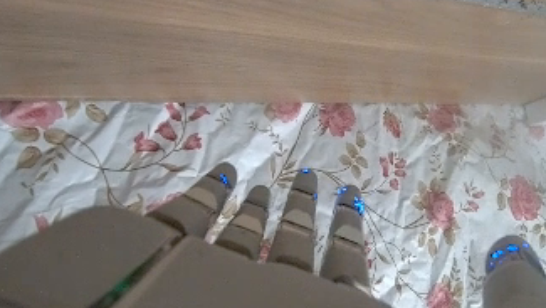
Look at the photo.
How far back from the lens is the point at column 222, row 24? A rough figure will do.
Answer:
331 millimetres
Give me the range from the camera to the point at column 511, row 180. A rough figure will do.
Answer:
629 millimetres
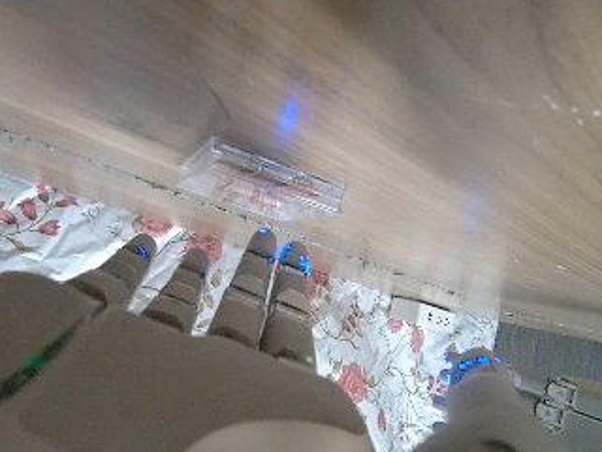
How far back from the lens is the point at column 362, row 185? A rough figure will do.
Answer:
201 millimetres
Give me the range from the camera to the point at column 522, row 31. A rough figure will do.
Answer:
83 millimetres
